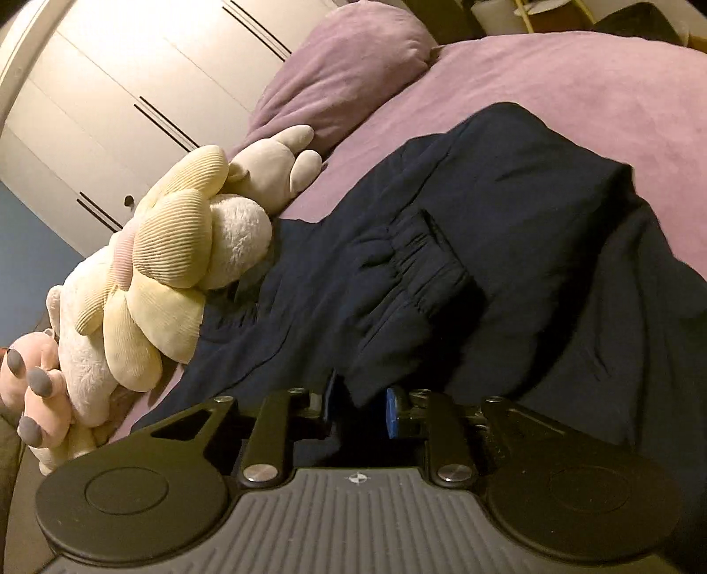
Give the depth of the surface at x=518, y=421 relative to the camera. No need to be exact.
0.07 meters

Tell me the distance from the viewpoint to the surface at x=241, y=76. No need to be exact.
1.49 meters

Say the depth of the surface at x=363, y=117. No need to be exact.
0.58 meters

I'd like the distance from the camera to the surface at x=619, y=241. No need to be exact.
0.10 meters

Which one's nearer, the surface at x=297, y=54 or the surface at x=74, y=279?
The surface at x=297, y=54

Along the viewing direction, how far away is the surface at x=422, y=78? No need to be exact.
0.51 meters

